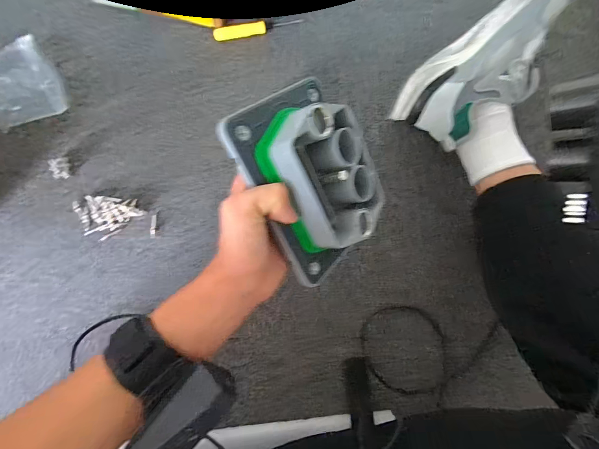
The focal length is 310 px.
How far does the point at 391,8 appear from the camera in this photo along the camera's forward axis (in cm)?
47.9

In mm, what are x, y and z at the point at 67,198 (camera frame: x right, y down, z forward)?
(-307, -35, 406)

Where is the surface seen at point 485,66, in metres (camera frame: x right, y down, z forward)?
(0.237, -0.201, 0.391)

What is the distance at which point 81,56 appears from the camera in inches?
16.63

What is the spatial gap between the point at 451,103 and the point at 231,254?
13.47 inches

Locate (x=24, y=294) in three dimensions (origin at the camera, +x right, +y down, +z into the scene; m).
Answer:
(-0.361, 0.092, 0.403)

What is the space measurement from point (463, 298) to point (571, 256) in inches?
7.29

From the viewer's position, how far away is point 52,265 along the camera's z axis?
411 millimetres

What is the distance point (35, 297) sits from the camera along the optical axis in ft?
1.325

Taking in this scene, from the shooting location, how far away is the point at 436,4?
491 millimetres

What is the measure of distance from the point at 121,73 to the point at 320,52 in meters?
0.287

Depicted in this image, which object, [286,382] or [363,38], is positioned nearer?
[286,382]

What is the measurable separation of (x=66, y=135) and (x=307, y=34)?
370 millimetres

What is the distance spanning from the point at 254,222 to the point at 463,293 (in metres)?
0.374

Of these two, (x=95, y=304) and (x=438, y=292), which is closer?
(x=95, y=304)

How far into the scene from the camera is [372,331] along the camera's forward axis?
447 millimetres

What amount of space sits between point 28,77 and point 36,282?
0.866 ft

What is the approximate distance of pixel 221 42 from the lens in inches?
17.55

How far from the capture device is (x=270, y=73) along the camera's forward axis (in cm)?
45.2

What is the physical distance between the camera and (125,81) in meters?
0.429

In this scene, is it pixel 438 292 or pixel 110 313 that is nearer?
pixel 110 313
